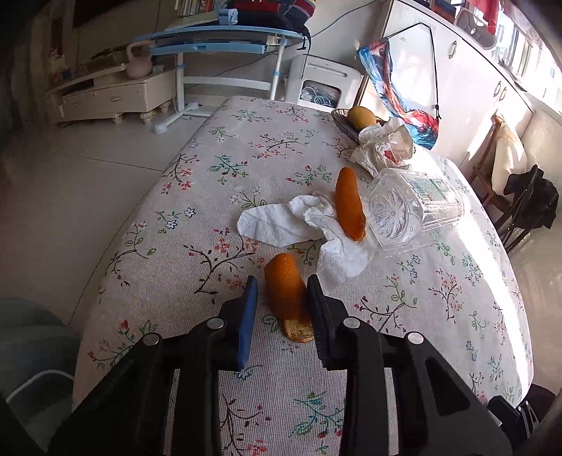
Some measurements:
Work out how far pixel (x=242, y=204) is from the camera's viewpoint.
171 millimetres

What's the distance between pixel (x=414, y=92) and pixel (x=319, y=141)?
1003 millimetres

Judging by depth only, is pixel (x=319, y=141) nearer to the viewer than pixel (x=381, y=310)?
Nope

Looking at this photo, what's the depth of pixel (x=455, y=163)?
1002 millimetres

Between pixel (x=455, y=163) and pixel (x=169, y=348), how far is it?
1570 millimetres

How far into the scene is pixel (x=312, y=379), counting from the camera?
99 millimetres

